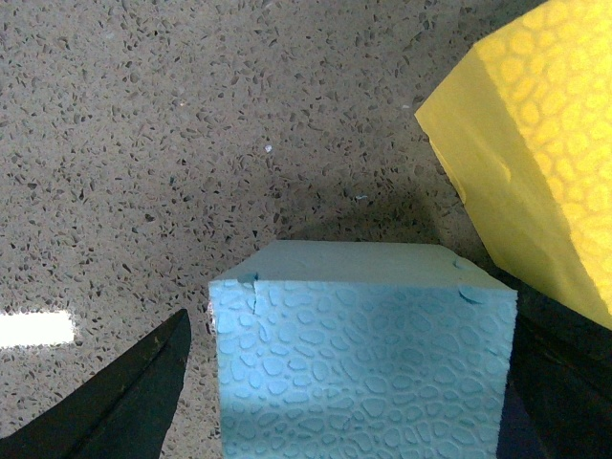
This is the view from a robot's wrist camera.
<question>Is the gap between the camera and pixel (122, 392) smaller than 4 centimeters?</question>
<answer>Nope</answer>
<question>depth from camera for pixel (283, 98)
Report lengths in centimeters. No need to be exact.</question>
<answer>12</answer>
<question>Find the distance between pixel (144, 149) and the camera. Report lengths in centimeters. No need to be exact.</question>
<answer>13</answer>
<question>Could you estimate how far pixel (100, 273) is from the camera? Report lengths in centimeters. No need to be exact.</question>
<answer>14</answer>
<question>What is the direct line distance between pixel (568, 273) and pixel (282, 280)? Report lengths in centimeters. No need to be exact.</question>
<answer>5</answer>
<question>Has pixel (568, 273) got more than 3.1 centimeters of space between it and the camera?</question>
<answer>Yep</answer>
